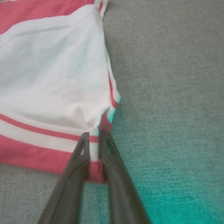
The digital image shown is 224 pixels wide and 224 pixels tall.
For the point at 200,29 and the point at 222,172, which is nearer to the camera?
the point at 222,172

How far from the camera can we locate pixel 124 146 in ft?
0.326

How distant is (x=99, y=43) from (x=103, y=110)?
54 millimetres

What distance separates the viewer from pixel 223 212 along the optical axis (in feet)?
0.265

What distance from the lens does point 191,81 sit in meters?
0.117

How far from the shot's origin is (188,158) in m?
0.094

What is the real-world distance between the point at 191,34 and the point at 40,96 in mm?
136

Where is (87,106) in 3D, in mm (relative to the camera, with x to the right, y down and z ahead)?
(-17, -4, 106)

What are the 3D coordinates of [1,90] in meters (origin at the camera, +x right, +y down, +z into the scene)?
(-0.090, -0.018, 0.116)

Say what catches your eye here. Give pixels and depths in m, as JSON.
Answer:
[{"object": "fabric", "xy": [174, 186], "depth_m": 0.088}, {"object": "striped hem", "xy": [19, 127], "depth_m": 0.103}]

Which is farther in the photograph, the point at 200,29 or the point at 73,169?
the point at 200,29

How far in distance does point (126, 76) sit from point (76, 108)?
4.8cm

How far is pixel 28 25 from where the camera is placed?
127 millimetres

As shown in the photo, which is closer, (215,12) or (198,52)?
(198,52)

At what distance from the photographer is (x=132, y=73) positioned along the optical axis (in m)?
0.126

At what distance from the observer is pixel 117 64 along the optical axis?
13.3 centimetres

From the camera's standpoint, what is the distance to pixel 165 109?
109 mm

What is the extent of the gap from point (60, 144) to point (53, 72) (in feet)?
0.189
